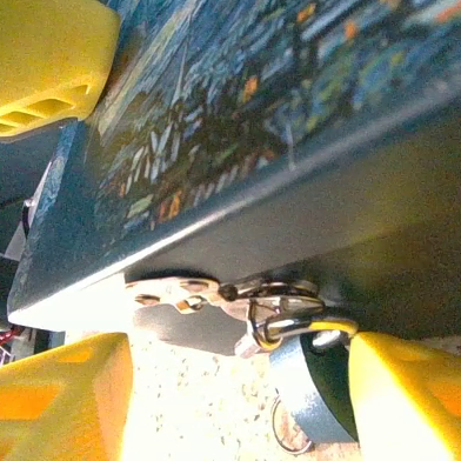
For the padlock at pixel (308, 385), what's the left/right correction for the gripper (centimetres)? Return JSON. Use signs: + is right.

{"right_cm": 1.5}

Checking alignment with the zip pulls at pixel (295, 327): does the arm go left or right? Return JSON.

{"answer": "right"}

